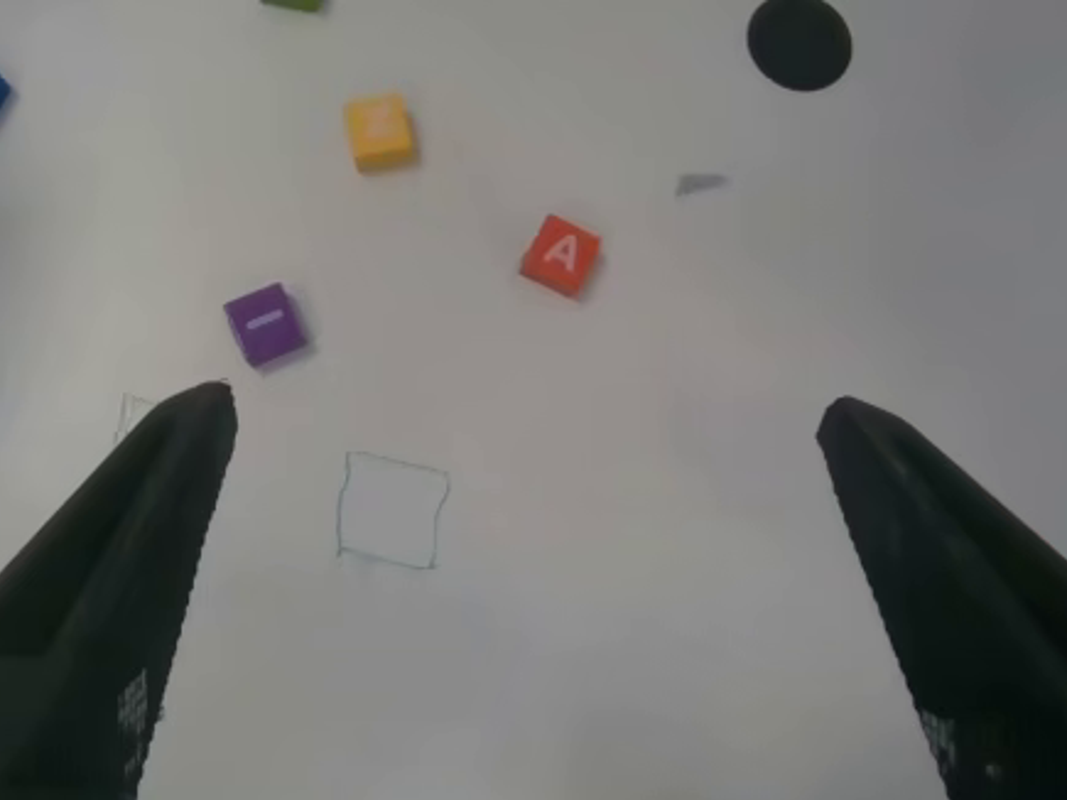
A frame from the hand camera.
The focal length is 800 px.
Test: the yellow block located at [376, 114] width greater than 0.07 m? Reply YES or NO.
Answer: NO.
